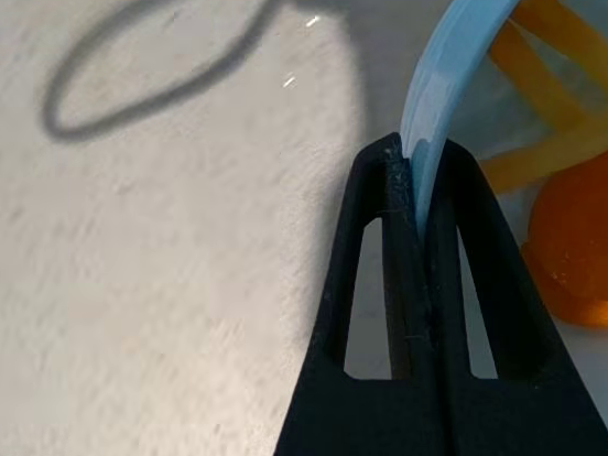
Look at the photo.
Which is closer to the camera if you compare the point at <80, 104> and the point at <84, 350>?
point at <80, 104>
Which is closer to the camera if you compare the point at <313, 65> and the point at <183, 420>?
point at <313, 65>
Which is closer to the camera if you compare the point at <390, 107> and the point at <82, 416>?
point at <390, 107>
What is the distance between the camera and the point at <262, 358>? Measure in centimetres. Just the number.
35.0
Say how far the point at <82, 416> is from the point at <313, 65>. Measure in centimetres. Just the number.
23.8
